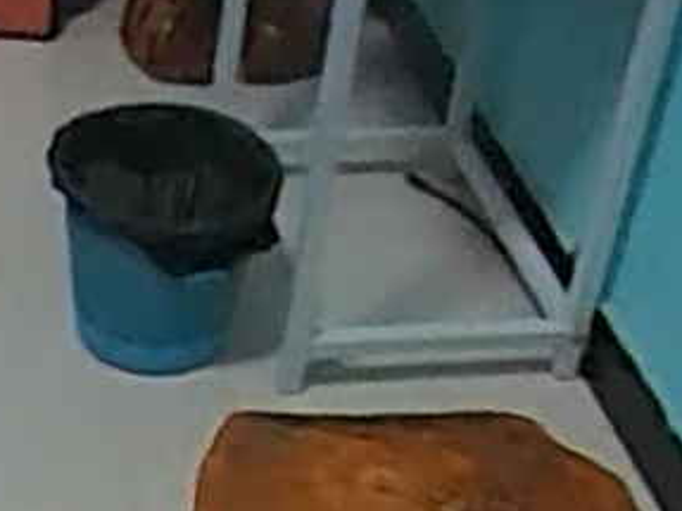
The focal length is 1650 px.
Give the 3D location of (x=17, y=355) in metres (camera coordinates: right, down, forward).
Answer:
(-0.382, 0.120, 1.936)

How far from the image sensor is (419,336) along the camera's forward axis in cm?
190.5

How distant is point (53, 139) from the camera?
1.921m

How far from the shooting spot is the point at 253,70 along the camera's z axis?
2.316 m

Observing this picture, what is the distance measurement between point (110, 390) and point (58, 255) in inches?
6.97

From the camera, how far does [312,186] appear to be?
2197mm

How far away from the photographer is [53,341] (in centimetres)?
193.8

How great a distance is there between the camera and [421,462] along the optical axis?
1361 mm

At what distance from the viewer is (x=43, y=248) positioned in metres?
1.951

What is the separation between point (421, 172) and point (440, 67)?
9.70 inches

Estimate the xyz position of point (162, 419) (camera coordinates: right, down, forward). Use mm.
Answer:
(-200, 184, 1852)

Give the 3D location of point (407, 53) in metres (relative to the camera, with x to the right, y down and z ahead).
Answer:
(0.094, -0.289, 2.377)

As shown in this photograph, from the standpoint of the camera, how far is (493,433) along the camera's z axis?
140.9 cm

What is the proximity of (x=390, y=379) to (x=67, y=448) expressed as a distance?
0.382 m

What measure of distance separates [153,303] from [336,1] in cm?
48.1

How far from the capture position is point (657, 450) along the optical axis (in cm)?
190.9

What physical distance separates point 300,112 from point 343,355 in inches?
14.90

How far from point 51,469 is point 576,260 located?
0.699 metres
